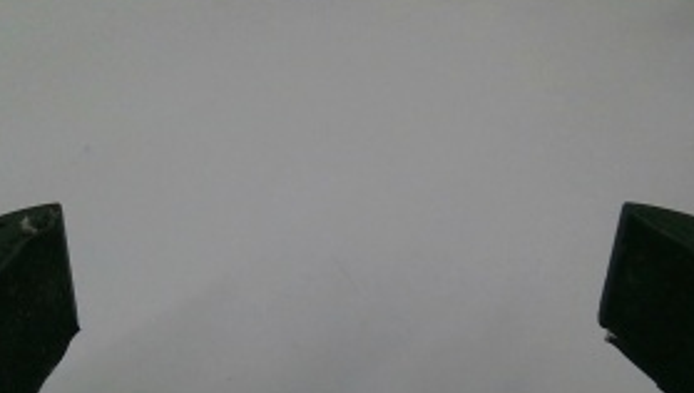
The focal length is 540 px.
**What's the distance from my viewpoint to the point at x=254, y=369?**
Around 152 mm.

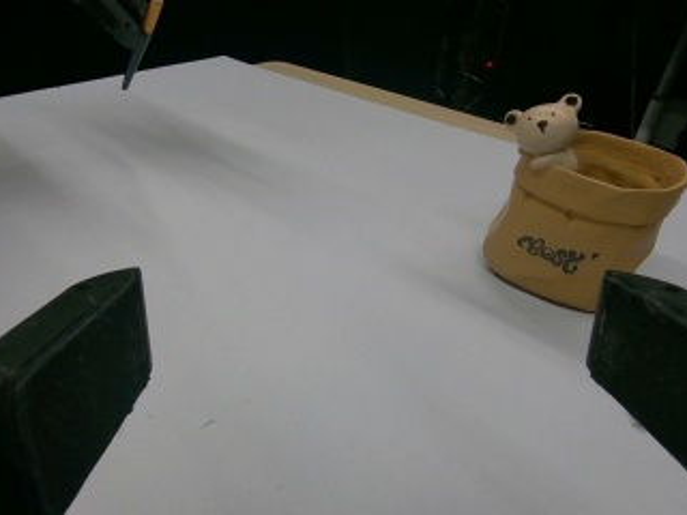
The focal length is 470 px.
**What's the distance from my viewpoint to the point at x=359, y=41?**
Around 1609 mm.

